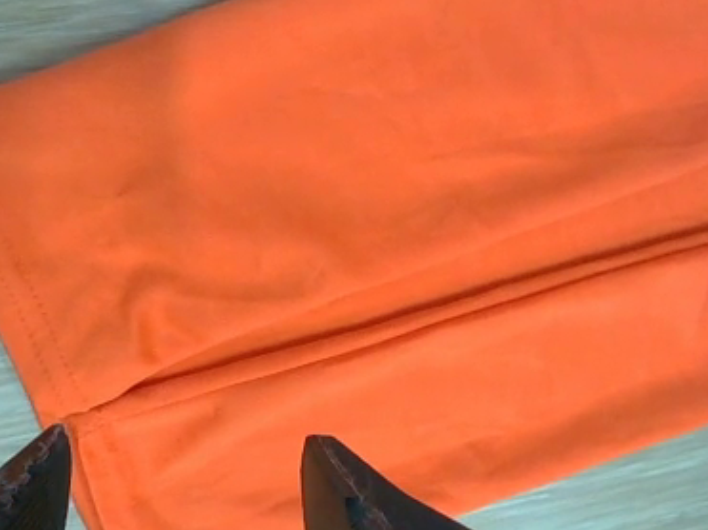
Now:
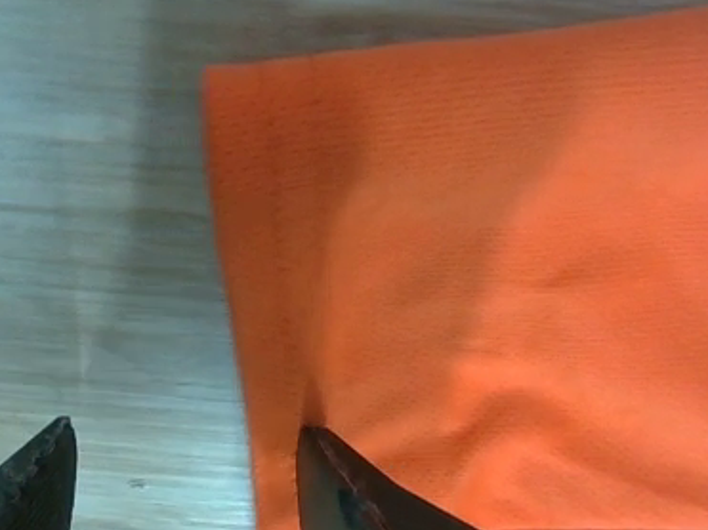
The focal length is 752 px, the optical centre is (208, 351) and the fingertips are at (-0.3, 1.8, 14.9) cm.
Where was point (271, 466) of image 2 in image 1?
[25, 362]
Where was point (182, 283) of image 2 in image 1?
out of view
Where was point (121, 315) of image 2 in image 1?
out of view
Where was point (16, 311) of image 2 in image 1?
out of view
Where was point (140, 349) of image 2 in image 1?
out of view
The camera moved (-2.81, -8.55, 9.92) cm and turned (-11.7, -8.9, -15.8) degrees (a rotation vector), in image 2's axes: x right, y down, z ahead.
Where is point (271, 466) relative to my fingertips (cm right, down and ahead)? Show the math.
In image 1: (25, 362)
Lens distortion: small
With the camera's turn undone = (25, 362) rotated by (11.7, 8.9, 15.8) degrees = (166, 175)
Parallax in y = 175 - 466 = -291 px
Pixels from centre = 175 - 351 = -176 px
Depth = (focal length * move down - pixels from centre * move ahead) / parallax = (752 * (-8.55) - (-176) * 9.92) / (-291) = (-6429.6 - (-1745.92)) / (-291) = -4683.68 / (-291) = 16.1 cm
Right of the camera = (x - centre x) * depth / focal length = (271 - 208) * 16.1 / 752 = 1.3 cm
Down from the camera = (y - centre y) * depth / focal length = (466 - 351) * 16.1 / 752 = 2.5 cm
Offset = (right, down, depth) - fingertips = (1.3, 2.5, 16.1) - (-0.3, 1.8, 14.9) = (1.6, 0.7, 1.2) cm
Between the fingers? maybe
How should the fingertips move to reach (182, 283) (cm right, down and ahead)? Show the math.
In image 1: out of view, so can't triangulate
Depth by eye ≈ 13.7 cm
Right of the camera = (x - centre x) * depth / focal length = (182 - 208) * 13.7 / 752 = -0.5 cm
Down from the camera = (y - centre y) * depth / focal length = (283 - 351) * 13.7 / 752 = -1.2 cm
Offset = (right, down, depth) - fingertips = (-0.5, -1.2, 13.7) - (-0.3, 1.8, 14.9) = (-0.2, -3.0, -1.2) cm
Between the fingers? no
